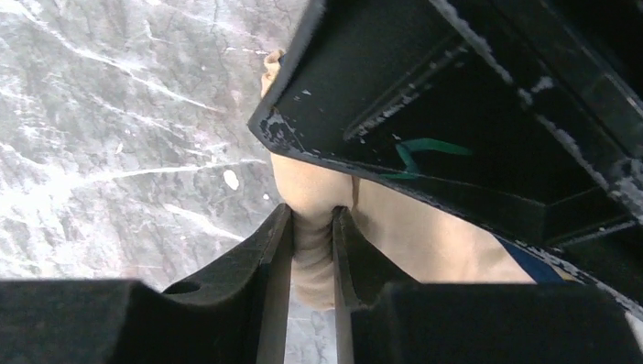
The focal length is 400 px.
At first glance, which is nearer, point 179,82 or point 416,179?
point 416,179

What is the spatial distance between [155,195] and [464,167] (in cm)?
12.9

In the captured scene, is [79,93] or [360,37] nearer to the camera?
[360,37]

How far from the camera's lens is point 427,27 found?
0.219ft

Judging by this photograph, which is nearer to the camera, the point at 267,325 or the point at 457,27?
the point at 457,27

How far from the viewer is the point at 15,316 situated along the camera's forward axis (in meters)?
0.032

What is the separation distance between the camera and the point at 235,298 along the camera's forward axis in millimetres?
64

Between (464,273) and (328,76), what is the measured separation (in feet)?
0.337

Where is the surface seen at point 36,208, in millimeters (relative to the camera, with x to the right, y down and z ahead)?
(-126, 12, 177)

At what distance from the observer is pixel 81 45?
0.143 meters

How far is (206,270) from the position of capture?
0.088 metres

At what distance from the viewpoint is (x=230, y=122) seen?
5.88 inches

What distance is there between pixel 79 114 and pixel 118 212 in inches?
1.73

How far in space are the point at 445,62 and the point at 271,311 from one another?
0.061 metres

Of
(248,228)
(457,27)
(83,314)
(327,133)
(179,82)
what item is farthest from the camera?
(248,228)

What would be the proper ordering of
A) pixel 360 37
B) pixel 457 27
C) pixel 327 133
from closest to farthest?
pixel 457 27 < pixel 360 37 < pixel 327 133

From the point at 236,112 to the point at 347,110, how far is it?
66 millimetres

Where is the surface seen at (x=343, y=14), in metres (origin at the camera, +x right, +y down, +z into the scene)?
(0.004, -0.031, 0.072)

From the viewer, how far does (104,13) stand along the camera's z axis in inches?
5.40

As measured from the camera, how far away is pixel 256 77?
0.141 meters

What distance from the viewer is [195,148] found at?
0.156 metres

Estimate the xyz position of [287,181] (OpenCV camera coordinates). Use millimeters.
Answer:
(-12, 0, 136)

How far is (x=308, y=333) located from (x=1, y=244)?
150mm
